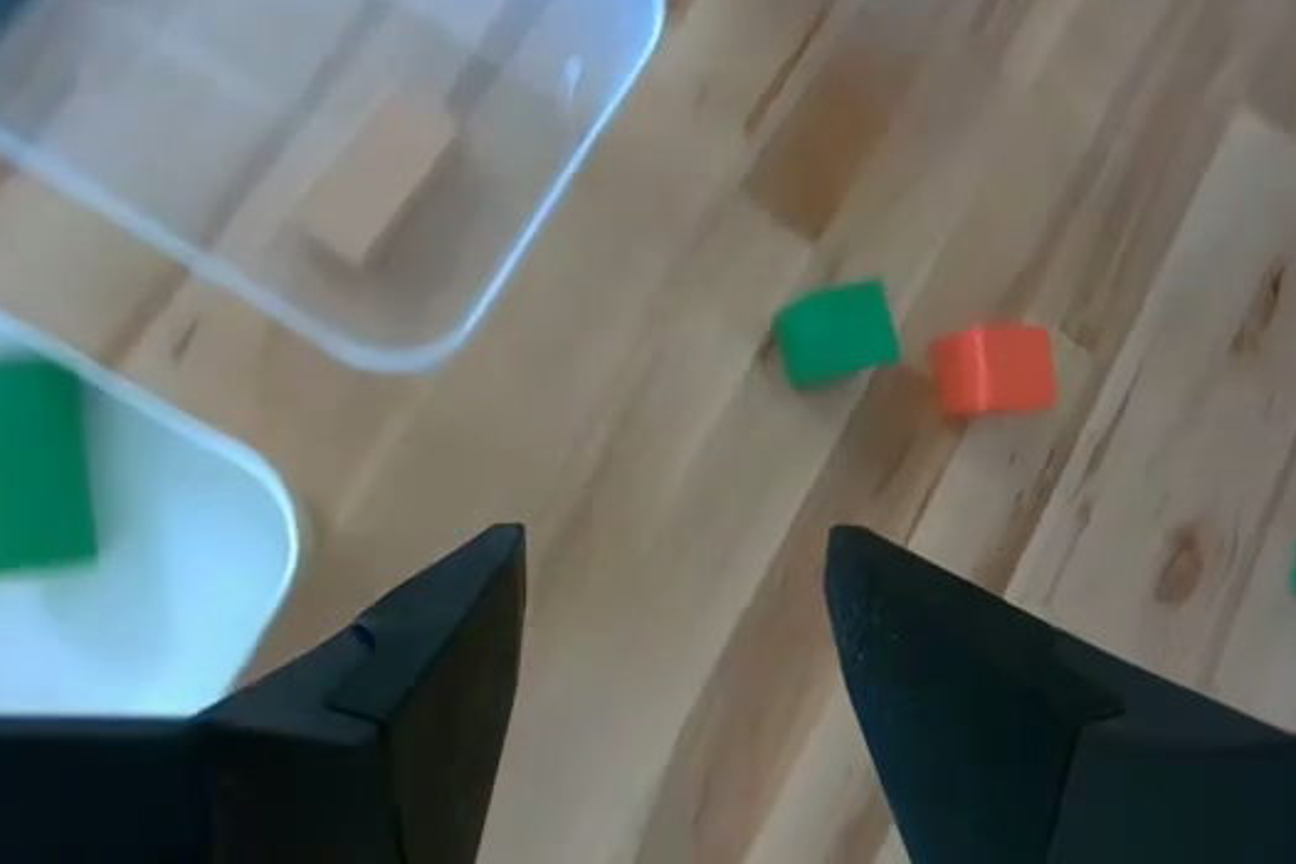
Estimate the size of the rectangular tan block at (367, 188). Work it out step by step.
Actual size ≈ 6.3 cm
Edge pixels: (325, 249), (430, 100)
Apparent size = √((430 − 325)² + (249 − 100)²) = 182 px
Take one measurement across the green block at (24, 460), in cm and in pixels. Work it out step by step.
Actual size ≈ 5.9 cm
Edge pixels: (15, 359), (35, 566)
Apparent size = √((35 − 15)² + (566 − 359)²) = 208 px
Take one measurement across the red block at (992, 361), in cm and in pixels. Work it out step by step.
Actual size ≈ 3.1 cm
Edge pixels: (991, 326), (995, 410)
Apparent size = √((995 − 991)² + (410 − 326)²) = 84 px
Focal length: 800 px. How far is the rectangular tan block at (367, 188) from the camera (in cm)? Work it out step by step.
Distance from the camera = focal length × actual size / apparent size = 800 × 6.3 / 182 = 27.7 cm
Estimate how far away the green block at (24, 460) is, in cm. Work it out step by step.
Distance from the camera = focal length × actual size / apparent size = 800 × 5.9 / 208 = 22.7 cm
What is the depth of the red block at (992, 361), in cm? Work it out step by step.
Distance from the camera = focal length × actual size / apparent size = 800 × 3.1 / 84 = 29.5 cm
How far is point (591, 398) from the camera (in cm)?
28.7
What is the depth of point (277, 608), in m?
0.257
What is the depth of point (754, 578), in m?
0.291
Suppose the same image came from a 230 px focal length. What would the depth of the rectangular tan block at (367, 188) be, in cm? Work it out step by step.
Distance from the camera = focal length × actual size / apparent size = 230 × 6.3 / 182 = 8.0 cm
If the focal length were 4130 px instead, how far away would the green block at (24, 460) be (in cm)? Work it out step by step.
Distance from the camera = focal length × actual size / apparent size = 4130 × 5.9 / 208 = 117.1 cm
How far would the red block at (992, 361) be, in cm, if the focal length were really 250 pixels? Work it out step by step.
Distance from the camera = focal length × actual size / apparent size = 250 × 3.1 / 84 = 9.2 cm
